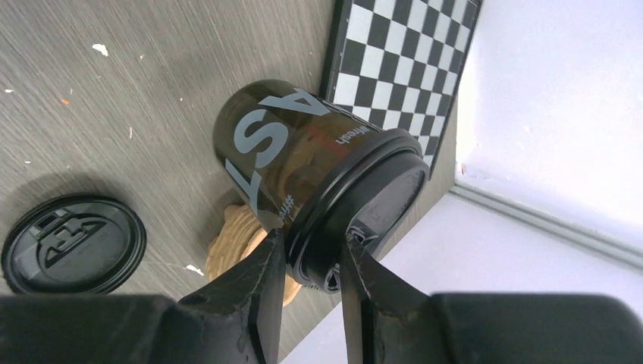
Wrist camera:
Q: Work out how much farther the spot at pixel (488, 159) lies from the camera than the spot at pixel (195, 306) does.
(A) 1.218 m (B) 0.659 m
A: B
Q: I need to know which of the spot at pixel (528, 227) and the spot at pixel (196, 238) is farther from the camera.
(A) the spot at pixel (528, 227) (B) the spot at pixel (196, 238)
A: A
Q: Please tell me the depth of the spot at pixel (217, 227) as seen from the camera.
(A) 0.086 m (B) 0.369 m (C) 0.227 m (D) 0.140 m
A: B
